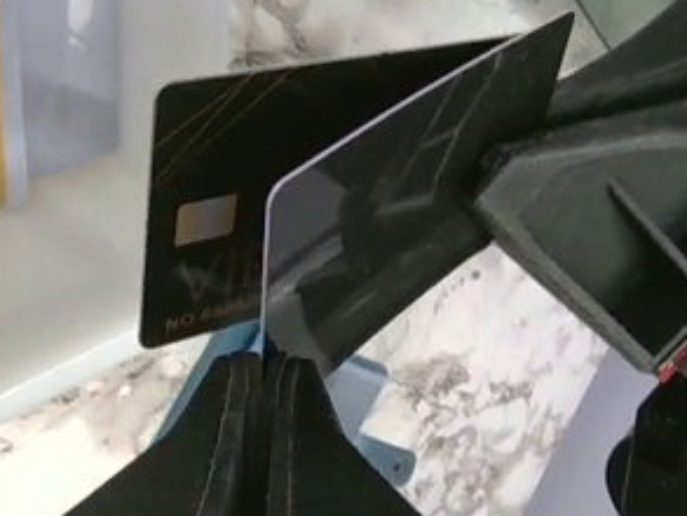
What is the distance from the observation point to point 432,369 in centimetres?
57.2

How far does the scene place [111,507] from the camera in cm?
8.4

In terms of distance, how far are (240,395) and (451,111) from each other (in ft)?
0.211

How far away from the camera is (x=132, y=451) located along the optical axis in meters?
0.369

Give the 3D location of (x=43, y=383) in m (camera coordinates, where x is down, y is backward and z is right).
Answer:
(0.028, -0.202, -0.067)

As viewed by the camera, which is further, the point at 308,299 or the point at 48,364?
the point at 48,364

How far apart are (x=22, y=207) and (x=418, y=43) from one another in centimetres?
21.4

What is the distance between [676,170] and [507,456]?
0.608 metres

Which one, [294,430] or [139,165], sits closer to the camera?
[294,430]

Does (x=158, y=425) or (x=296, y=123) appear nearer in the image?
(x=296, y=123)

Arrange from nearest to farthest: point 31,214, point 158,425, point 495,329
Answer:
point 31,214 → point 158,425 → point 495,329

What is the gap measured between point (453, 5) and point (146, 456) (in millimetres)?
354

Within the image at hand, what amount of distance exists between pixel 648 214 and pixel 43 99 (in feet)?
0.528

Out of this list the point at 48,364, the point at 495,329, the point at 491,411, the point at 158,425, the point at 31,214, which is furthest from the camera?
the point at 491,411

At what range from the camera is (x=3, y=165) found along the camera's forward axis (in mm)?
245

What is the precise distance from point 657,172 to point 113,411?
23.2cm

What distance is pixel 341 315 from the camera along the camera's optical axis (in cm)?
16.3

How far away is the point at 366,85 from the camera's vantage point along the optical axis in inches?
5.82

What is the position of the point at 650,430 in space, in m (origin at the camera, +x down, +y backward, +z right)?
(0.059, -0.316, 0.104)

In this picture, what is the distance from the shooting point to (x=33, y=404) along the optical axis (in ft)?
0.664

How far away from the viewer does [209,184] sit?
0.137m

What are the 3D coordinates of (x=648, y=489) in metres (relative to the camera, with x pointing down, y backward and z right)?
(0.080, -0.321, 0.105)

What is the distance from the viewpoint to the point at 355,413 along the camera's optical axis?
496mm
